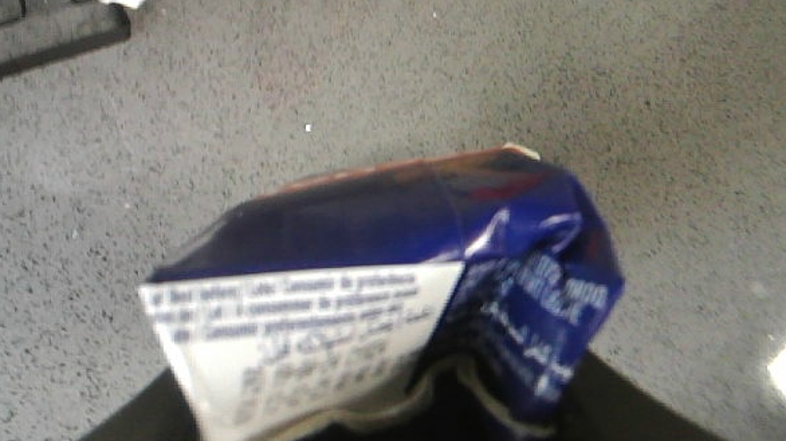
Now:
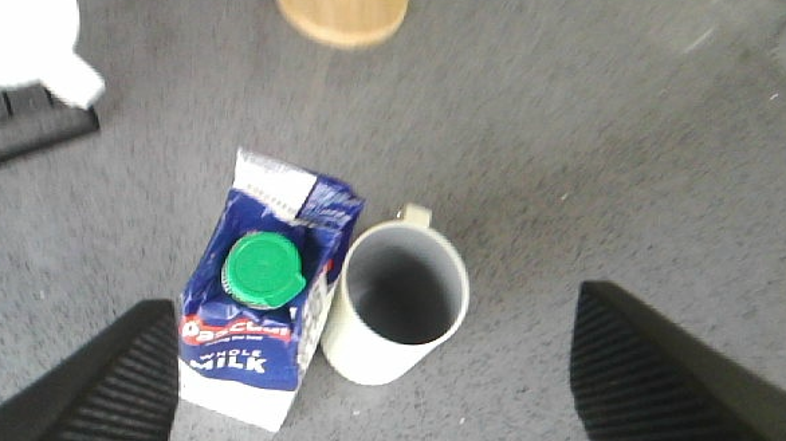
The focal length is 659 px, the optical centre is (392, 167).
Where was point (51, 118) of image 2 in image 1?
[72, 21]
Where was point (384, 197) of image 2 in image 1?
[458, 129]
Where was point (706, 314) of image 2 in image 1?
out of view
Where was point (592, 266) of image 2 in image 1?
[679, 213]
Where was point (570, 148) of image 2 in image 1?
[652, 79]
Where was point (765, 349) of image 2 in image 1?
out of view
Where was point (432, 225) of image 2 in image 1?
hidden
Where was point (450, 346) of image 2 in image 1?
hidden
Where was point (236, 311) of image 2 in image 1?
hidden
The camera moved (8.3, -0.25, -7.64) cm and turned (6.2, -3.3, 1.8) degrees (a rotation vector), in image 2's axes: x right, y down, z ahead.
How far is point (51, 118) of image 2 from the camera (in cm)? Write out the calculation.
Match in image 1: (72, 21)
Lens distortion: small
With the camera's turn undone = (72, 21) rotated by (-6.2, 3.3, -1.8) degrees = (119, 106)
Disparity in x = 119 - 51 = 68 px
Pixels from centre = 119 - 392 = -273 px
Depth = (focal length * move right - pixels from centre * move ahead) / disparity = (659 * 8.3 - (-273) * (-7.64)) / 68 = (5469.7 - 2085.72) / 68 = 3383.98 / 68 = 49.8 cm
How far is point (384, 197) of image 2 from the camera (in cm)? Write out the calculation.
Match in image 1: (458, 129)
Lens distortion: small
With the camera's turn undone = (458, 129) rotated by (-6.2, 3.3, -1.8) degrees = (496, 198)
Disparity in x = 496 - 384 = 112 px
Pixels from centre = 496 - 392 = 104 px
Depth = (focal length * move right - pixels from centre * move ahead) / disparity = (659 * 8.3 - 104 * (-7.64)) / 112 = (5469.7 - (-794.56)) / 112 = 6264.26 / 112 = 55.9 cm
